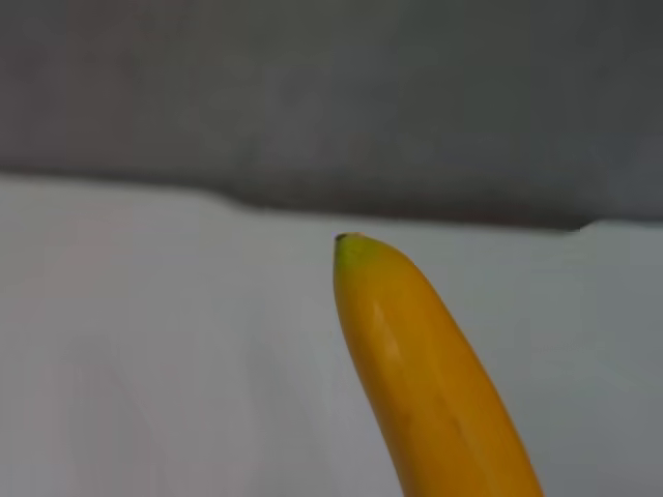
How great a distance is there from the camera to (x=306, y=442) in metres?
0.38

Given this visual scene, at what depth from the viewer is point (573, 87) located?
55.3 cm

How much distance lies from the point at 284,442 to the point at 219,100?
0.949 ft

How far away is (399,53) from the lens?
0.52 meters

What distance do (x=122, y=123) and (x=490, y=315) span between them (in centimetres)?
33.9

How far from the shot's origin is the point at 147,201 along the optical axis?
53.6cm

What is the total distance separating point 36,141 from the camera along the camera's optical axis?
531mm

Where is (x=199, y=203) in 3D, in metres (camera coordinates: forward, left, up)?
(0.548, 0.109, 0.042)

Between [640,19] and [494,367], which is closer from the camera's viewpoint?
[494,367]

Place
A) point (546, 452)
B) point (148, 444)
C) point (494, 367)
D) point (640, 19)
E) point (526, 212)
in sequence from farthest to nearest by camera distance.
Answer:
point (526, 212) > point (640, 19) > point (494, 367) > point (546, 452) > point (148, 444)

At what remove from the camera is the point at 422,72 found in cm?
53.1

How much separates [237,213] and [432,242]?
0.572ft

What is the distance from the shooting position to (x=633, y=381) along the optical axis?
1.542 ft

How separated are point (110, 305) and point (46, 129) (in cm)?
18.3

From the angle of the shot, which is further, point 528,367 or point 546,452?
point 528,367

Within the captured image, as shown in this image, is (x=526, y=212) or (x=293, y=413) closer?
(x=293, y=413)

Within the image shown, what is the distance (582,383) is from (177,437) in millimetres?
286

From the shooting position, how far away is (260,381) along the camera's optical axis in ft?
1.34

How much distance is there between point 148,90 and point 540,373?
1.227ft

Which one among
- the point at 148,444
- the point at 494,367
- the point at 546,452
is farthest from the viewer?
the point at 494,367

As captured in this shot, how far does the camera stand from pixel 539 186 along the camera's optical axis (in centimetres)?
61.9

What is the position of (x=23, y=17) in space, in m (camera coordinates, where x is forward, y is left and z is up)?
(0.468, 0.221, 0.173)

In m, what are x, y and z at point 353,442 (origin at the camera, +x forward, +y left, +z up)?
(0.385, -0.018, -0.117)
